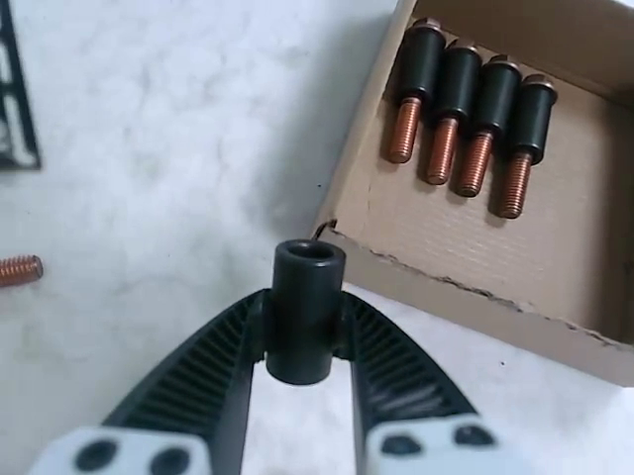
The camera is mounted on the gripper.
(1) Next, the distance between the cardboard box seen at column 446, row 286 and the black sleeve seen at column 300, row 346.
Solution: About 54 mm apart.
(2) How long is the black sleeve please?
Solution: Best guess, 42 mm.
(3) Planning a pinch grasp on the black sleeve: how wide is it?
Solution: Probably around 21 mm.
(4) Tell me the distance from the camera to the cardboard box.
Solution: That's 146 mm.
